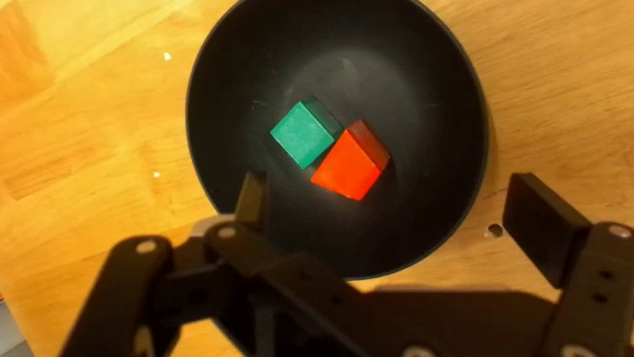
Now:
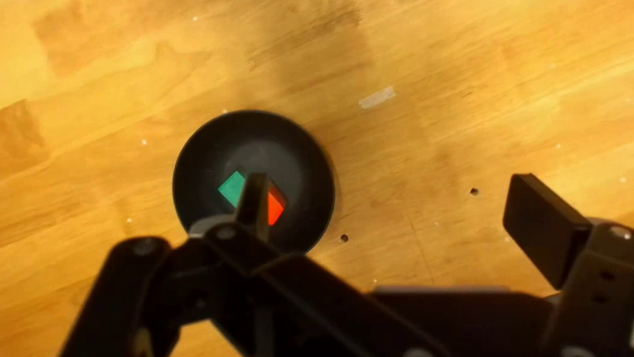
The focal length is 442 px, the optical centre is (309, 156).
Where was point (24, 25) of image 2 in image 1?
out of view
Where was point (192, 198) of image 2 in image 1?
[230, 147]
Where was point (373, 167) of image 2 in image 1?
[568, 100]
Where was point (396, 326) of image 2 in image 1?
on the gripper
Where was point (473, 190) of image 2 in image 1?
out of view
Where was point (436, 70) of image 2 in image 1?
out of view
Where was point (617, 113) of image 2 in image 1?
out of view
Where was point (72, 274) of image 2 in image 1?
[97, 242]
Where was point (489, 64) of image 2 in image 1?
out of view
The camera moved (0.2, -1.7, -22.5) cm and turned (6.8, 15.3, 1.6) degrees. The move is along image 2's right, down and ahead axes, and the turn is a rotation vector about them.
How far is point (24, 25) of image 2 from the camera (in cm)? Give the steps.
In image 1: out of view, so can't triangulate
Depth by eye ≈ 51.5 cm
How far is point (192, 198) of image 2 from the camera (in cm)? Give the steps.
In image 1: (230, 147)
Lens distortion: small
Without the rotation = (230, 147) rotated by (-6.8, -15.3, -1.6) degrees = (98, 206)
Parallax in x = 98 − 192 = -94 px
Pixels from centre = 98 − 309 = -211 px
Depth = (focal length × move right − pixels from centre × move ahead) ÷ parallax = (442 × 0.2 − (-211) × (-22.5)) ÷ (-94) = (88.4 − 4747.5) ÷ (-94) = -4659.1 ÷ (-94) = 49.6 cm
